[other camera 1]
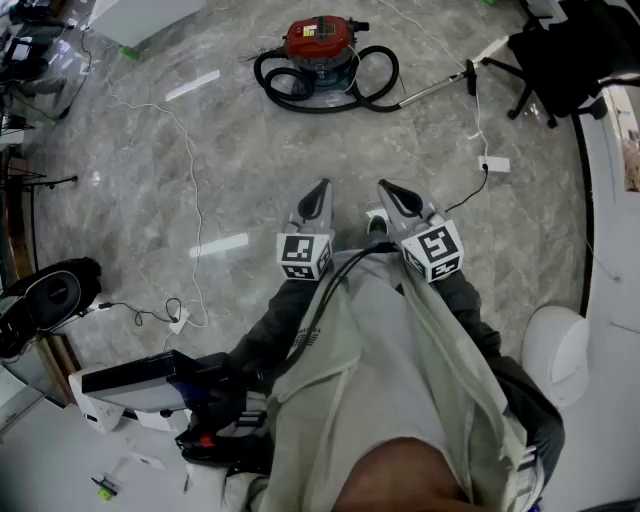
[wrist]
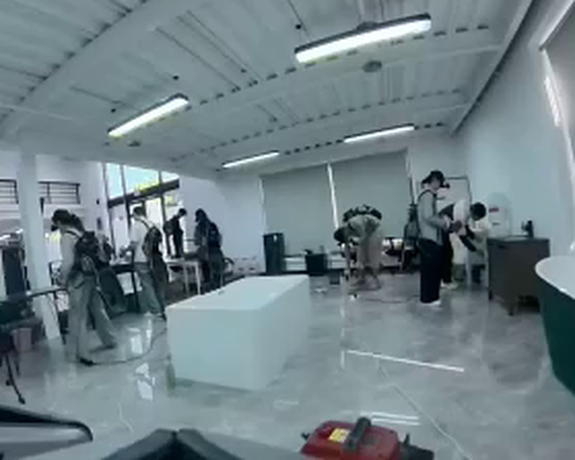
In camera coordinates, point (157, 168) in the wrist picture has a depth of 496 centimeters.
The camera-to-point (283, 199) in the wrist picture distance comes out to 577 centimeters.
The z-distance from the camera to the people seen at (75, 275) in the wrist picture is 245 centimeters.
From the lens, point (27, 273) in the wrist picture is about 320 centimeters away.
